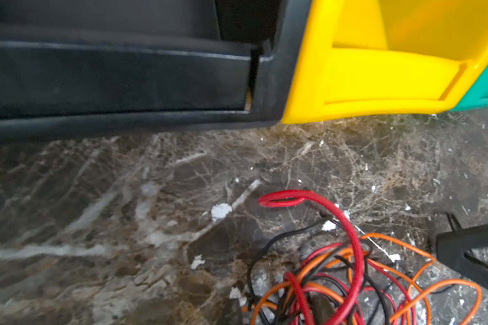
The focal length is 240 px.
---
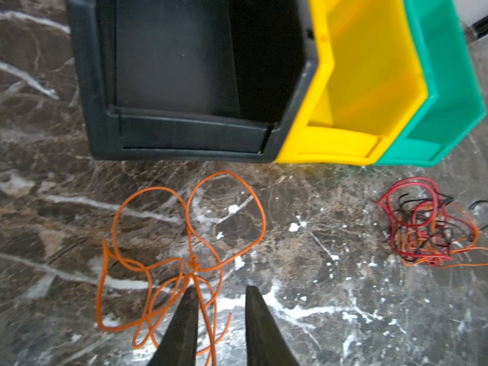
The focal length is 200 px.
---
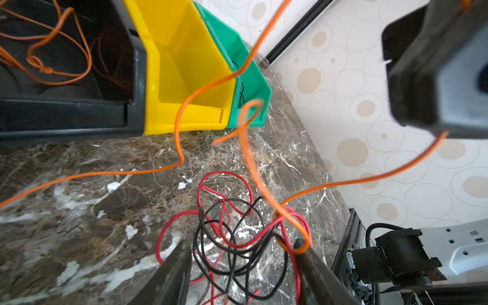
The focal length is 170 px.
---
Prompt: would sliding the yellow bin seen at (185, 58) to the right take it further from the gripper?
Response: no

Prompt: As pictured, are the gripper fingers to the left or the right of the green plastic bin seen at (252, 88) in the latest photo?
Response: left

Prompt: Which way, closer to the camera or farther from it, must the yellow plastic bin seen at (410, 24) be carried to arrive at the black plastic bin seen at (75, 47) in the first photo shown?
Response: closer

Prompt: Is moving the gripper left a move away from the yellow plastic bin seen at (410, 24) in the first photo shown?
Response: yes

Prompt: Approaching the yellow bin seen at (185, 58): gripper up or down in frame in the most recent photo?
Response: up

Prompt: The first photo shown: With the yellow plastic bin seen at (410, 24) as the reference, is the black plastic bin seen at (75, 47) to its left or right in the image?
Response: left

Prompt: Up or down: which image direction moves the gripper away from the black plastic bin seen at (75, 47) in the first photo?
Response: down

